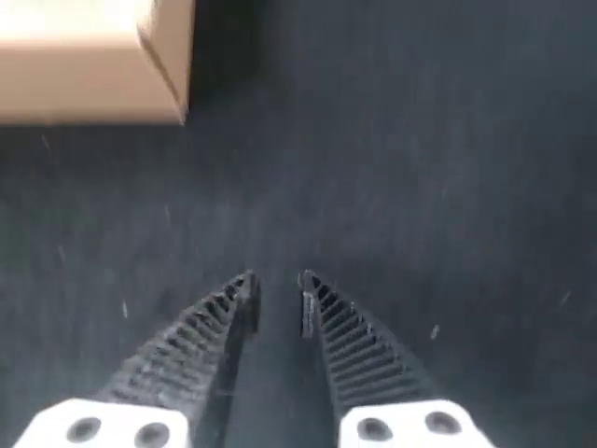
> Is it more than 6.5cm from the camera to the spot at pixel x=192, y=191?
1) No
2) Yes
2
> Say the depth of the spot at pixel x=420, y=115.
1) 35cm
2) 7cm
3) 16cm
3
> does the spot at pixel x=169, y=166 exceed 8.4cm in distance from the camera
1) No
2) Yes
2
